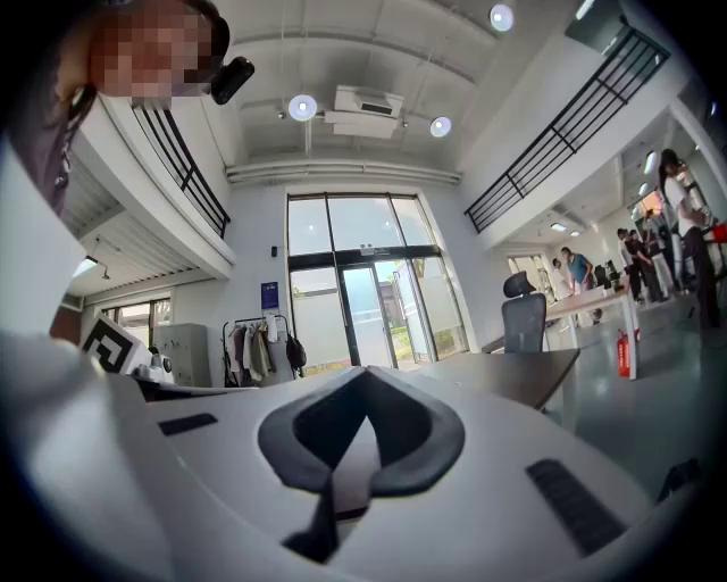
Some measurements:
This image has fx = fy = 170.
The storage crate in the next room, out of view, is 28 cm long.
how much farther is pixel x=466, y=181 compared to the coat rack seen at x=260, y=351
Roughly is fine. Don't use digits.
Six feet
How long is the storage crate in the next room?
The storage crate is 28 cm long.
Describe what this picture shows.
A fisheye view from a gripper shows a bright, high-ceilinged room with tall glass doors, upper railings, desks, a clothes rack and several people on the right.
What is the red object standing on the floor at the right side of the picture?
A fire extinguisher
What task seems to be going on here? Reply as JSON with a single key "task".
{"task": "unclear; the gripper is not holding anything visible"}
